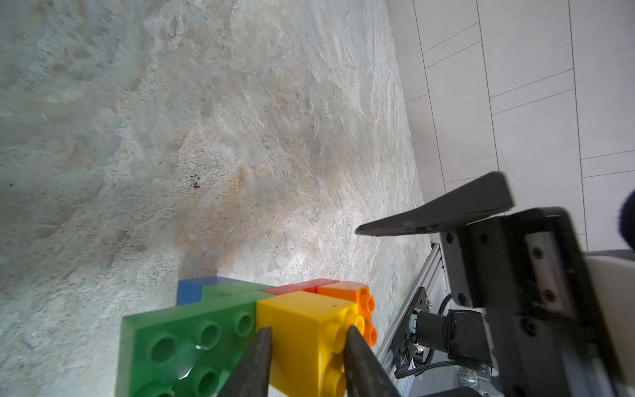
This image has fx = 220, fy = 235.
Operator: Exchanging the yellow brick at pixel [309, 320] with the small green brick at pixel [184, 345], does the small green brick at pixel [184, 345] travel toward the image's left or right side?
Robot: right
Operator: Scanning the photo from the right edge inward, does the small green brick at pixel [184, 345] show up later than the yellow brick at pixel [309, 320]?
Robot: yes
